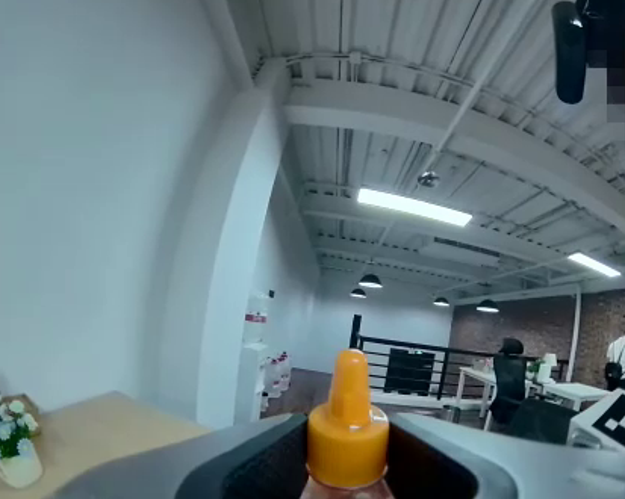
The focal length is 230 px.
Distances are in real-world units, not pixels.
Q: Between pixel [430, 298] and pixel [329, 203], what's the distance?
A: 9.7 ft
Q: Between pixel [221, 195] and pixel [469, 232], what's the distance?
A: 11.1 ft
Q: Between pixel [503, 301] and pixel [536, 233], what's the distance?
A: 7.6 ft
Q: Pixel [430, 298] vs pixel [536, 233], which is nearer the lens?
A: Pixel [536, 233]
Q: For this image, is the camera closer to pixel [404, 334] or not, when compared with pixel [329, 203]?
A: No
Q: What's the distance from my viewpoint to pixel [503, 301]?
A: 13.6 ft
